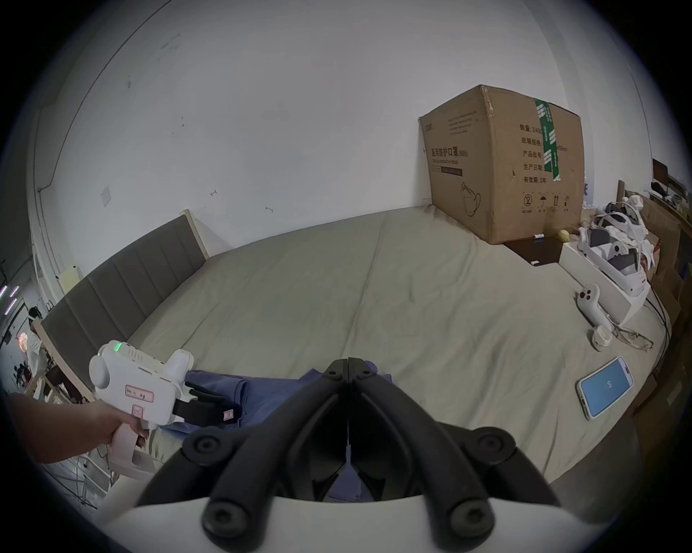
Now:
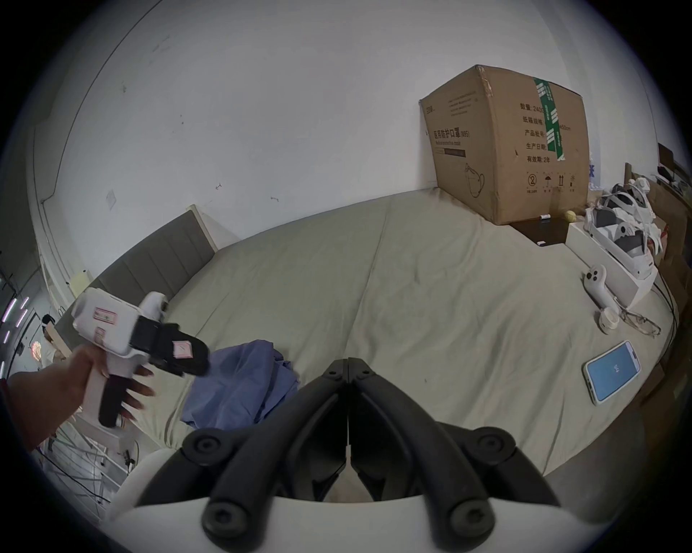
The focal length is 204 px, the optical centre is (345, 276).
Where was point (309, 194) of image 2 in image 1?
[304, 206]
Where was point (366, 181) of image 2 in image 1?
[361, 197]
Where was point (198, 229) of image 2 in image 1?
[190, 234]
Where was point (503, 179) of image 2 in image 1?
[499, 199]
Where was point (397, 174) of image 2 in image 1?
[392, 190]
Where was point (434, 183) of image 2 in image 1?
[429, 200]
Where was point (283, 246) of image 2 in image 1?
[275, 257]
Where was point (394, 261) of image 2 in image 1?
[388, 279]
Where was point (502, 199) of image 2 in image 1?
[497, 218]
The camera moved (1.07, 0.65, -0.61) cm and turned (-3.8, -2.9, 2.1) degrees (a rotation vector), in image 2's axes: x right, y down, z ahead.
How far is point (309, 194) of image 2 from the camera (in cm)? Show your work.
Same point in image 1: (304, 206)
Lens distortion: small
Corrected for the turn = (304, 206) rotated by (3.8, 2.9, -2.1) degrees = (311, 193)
Shift in x = 311 - 309 = 2 px, too small to triangulate
Depth ≈ 109.3 cm
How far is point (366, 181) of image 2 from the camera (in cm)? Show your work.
Same point in image 1: (361, 197)
Lens distortion: too large to triangulate
Depth ≈ 104.3 cm
